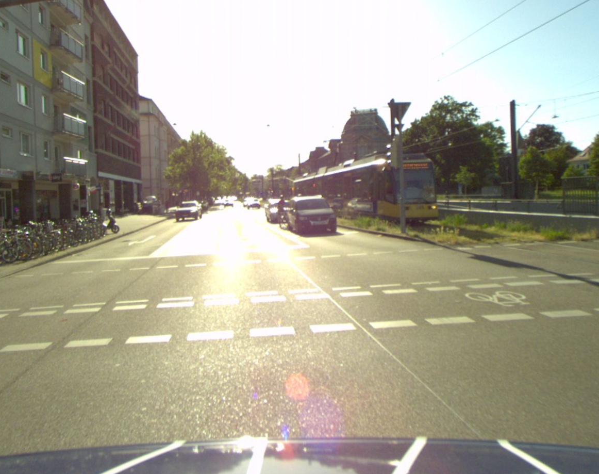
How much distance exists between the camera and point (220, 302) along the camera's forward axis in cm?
793

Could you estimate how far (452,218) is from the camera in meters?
20.2

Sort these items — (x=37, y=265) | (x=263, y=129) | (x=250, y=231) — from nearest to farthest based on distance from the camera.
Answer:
(x=37, y=265)
(x=250, y=231)
(x=263, y=129)

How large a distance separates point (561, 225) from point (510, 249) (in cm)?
352

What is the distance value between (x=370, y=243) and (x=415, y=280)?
6622 mm

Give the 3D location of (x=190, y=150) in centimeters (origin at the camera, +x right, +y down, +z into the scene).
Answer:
(-1707, -1337, 7033)

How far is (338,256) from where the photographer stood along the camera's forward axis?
43.2ft

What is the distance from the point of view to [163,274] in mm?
11342

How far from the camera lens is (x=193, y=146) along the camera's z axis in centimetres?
7059

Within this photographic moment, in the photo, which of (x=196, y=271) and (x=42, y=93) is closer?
(x=196, y=271)

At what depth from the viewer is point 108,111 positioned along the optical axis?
137ft

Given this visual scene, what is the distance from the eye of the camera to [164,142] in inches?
3021

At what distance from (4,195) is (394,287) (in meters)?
27.5

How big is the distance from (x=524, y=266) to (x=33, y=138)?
26.1 meters

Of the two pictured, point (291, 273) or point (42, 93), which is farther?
point (42, 93)

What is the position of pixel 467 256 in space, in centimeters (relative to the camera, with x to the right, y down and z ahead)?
(404, 44, 1200)

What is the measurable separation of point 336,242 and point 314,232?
5271mm

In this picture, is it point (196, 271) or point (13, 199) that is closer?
point (196, 271)

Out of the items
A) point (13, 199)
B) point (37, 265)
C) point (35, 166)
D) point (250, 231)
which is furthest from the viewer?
point (13, 199)

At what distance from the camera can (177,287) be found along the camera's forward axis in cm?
959

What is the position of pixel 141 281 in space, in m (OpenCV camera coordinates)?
(-3.63, 1.00, 10.42)

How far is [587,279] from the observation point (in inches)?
348

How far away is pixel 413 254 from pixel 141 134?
2092 inches
